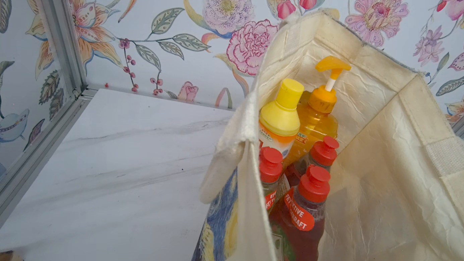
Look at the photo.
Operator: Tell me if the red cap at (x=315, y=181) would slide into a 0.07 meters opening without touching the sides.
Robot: Yep.
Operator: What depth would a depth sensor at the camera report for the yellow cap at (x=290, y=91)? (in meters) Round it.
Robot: 0.26
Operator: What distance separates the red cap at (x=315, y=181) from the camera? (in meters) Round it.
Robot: 0.22
